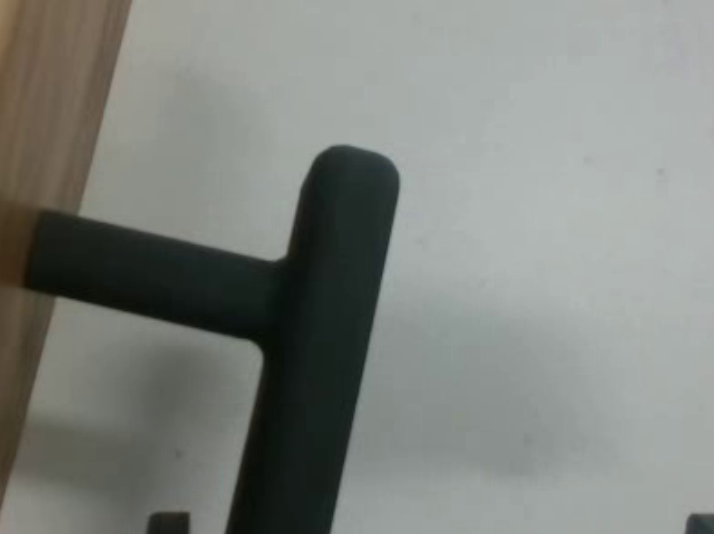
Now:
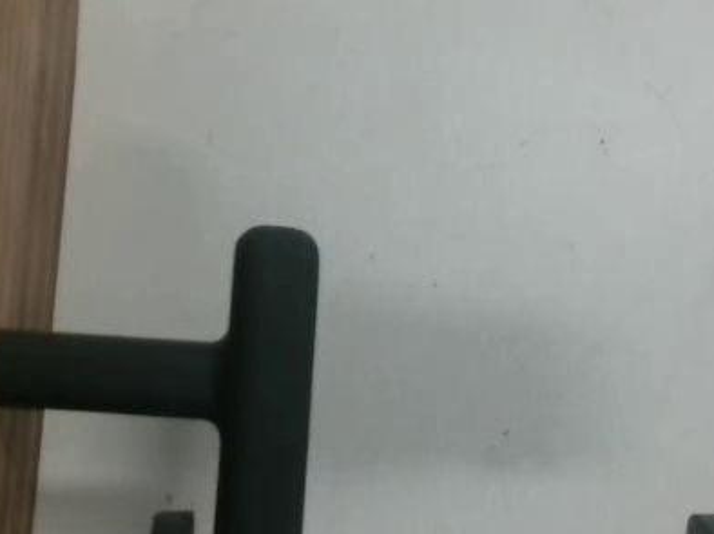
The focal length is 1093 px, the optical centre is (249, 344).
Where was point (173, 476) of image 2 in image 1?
[184, 432]
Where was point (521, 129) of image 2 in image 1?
[583, 147]
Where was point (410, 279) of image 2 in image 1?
[456, 275]
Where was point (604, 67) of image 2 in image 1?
[670, 103]
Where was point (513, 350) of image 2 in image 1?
[547, 362]
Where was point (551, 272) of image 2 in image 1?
[594, 292]
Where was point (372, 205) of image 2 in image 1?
[429, 195]
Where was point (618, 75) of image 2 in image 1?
[683, 112]
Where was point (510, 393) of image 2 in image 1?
[538, 405]
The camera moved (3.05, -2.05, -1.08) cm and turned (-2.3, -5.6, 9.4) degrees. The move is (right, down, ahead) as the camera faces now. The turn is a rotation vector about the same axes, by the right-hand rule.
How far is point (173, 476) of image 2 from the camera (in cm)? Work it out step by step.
Same point in image 1: (184, 432)
Lens distortion: small
With the camera's turn undone = (184, 432) rotated by (2.3, 5.6, -9.4) degrees = (302, 389)
Shift in x = 302 - 173 = 129 px
Pixels from centre = 302 - 249 = 53 px
Depth = (focal length * move right - pixels from centre * move ahead) / shift = (1093 * 3.05 - 53 * (-1.08)) / 129 = (3333.65 - (-57.24)) / 129 = 3390.89 / 129 = 26.3 cm
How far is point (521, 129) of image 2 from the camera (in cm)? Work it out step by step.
Same point in image 1: (583, 147)
Lens distortion: small
With the camera's turn undone = (583, 147) rotated by (2.3, 5.6, -9.4) degrees = (664, 31)
Shift in x = 664 - 521 = 143 px
Pixels from centre = 664 - 249 = 415 px
Depth = (focal length * move right - pixels from centre * move ahead) / shift = (1093 * 3.05 - 415 * (-1.08)) / 143 = (3333.65 - (-448.2)) / 143 = 3781.85 / 143 = 26.4 cm
